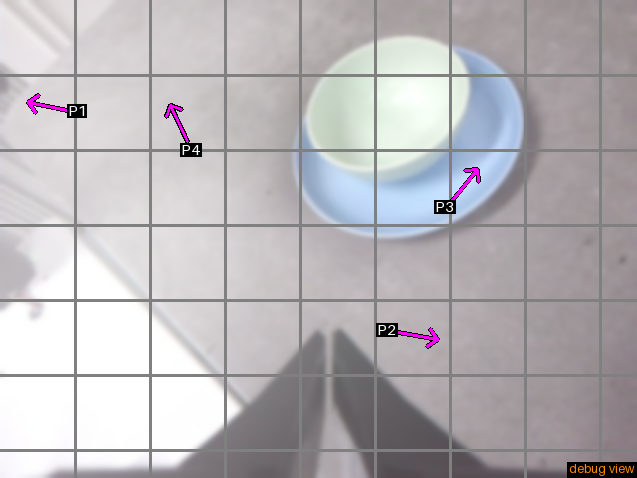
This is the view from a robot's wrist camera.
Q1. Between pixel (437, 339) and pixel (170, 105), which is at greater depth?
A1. pixel (170, 105)

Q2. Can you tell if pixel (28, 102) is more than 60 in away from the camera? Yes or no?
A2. no

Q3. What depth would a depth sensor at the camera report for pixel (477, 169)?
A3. 14.7 in

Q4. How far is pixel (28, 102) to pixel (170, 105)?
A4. 10.8 in

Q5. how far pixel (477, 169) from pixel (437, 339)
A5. 5.7 in

